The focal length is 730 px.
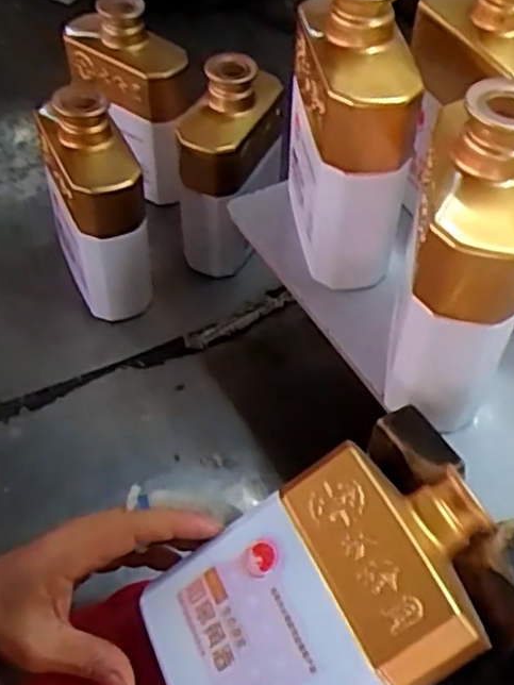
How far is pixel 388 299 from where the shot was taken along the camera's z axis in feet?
1.523

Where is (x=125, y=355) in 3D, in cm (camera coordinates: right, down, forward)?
(-11.0, 1.1, 61.0)

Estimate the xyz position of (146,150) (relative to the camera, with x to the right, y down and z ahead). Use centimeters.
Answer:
(-10.3, -17.9, 69.1)

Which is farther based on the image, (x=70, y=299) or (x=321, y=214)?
(x=70, y=299)

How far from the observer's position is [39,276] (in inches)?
26.50

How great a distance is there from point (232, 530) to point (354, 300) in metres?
0.176

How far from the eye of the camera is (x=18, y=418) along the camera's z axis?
55.2 centimetres

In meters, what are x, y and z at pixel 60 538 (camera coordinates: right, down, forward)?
(-0.103, 0.103, 0.381)

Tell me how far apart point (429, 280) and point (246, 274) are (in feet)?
1.106

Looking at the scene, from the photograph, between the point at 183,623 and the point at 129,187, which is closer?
the point at 183,623

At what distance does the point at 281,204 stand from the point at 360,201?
0.124m

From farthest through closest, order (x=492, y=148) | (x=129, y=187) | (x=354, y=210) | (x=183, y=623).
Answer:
(x=129, y=187) > (x=354, y=210) > (x=183, y=623) > (x=492, y=148)

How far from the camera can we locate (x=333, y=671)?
1.003 feet

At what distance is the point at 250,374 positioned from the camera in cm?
57.4

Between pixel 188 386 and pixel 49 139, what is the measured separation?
21.3 cm

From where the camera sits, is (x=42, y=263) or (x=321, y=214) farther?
(x=42, y=263)

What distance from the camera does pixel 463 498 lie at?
33.1cm

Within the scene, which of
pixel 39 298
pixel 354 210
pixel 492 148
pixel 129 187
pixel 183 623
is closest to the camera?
pixel 492 148

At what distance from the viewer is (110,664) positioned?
13.77 inches

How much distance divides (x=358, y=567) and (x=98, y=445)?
0.269 m

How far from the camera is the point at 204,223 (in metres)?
0.747

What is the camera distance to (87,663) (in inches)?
13.88

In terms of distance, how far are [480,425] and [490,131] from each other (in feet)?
0.660
